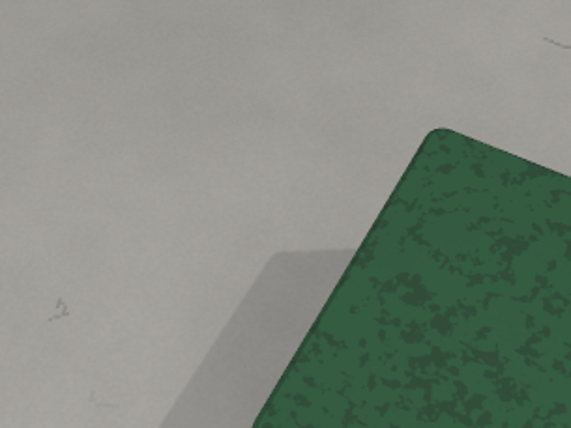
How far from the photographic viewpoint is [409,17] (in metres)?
0.217

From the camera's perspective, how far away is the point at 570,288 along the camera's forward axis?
138mm

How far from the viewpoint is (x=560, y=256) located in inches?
5.53

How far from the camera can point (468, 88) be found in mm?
205

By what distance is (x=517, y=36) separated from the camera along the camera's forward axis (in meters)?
0.212

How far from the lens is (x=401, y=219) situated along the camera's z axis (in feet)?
0.477

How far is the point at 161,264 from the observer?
0.610 ft

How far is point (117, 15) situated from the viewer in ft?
0.727
